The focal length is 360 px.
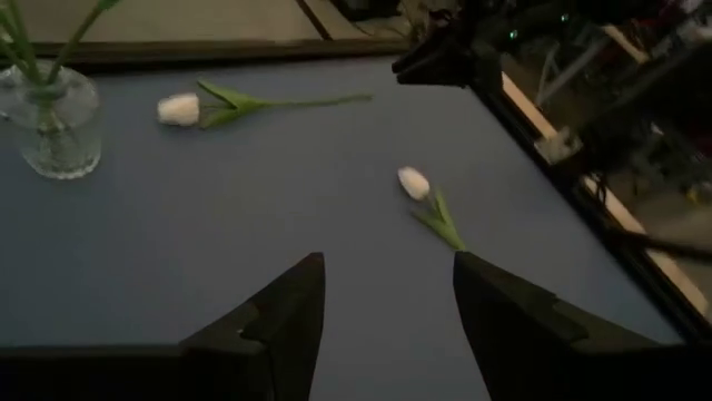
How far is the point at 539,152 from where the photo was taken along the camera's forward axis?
71.4 centimetres

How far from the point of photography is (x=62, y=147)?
0.31 meters

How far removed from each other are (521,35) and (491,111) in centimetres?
35.0

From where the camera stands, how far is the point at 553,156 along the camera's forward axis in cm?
71.7

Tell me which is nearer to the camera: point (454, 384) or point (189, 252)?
point (189, 252)

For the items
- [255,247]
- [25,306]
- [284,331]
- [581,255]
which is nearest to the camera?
[284,331]

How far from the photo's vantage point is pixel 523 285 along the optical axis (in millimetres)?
79

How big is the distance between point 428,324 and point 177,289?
0.879ft

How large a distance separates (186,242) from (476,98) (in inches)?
24.59

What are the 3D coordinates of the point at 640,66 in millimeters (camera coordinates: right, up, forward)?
(1684, 821, 2128)

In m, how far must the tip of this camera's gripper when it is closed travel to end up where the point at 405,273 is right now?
0.34

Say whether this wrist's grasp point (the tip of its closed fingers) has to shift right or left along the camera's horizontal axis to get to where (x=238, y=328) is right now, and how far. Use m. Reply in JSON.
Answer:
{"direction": "left", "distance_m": 0.030}

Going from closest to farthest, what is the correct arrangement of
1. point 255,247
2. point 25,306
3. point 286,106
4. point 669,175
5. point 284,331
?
1. point 284,331
2. point 25,306
3. point 255,247
4. point 286,106
5. point 669,175

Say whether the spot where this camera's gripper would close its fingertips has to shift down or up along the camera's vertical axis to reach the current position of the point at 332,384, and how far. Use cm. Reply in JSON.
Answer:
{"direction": "down", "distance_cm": 14.9}

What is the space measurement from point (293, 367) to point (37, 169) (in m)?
0.37

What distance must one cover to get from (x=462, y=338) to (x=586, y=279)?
0.31 m

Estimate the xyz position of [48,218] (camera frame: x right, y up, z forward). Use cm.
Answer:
(-26.1, -1.3, 30.0)

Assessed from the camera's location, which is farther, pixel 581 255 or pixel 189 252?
pixel 581 255

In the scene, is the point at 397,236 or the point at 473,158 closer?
the point at 397,236

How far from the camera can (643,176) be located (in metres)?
2.91

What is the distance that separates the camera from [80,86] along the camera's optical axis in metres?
0.30

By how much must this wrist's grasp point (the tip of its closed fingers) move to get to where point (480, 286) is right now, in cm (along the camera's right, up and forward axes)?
(1.8, 0.0, -2.6)

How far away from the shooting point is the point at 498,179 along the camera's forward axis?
629 millimetres

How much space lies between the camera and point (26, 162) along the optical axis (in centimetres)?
31.4

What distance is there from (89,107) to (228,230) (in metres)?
0.16

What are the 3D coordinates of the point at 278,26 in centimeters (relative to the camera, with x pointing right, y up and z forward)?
(-43.7, 97.4, 196.7)

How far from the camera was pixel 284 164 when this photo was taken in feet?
1.45
